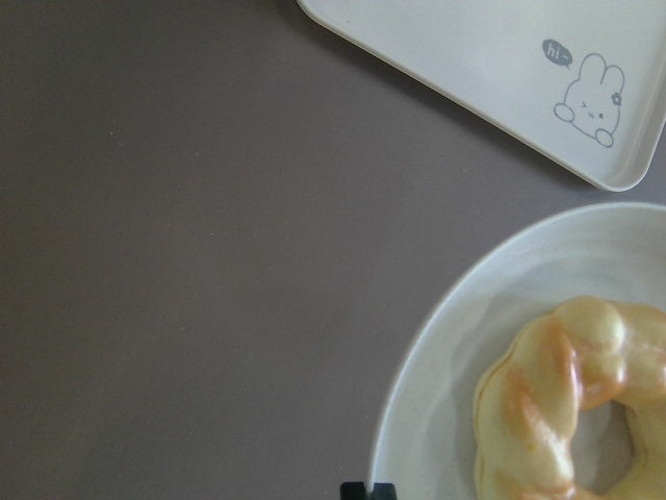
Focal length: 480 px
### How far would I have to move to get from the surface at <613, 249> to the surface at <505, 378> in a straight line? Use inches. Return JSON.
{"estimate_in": 2.7}

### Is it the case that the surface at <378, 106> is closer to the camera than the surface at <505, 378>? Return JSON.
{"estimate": false}

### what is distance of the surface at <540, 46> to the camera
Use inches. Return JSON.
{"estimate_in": 14.2}

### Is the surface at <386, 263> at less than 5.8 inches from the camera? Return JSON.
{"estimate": false}

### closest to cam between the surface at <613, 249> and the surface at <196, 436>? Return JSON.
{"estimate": "surface at <613, 249>"}

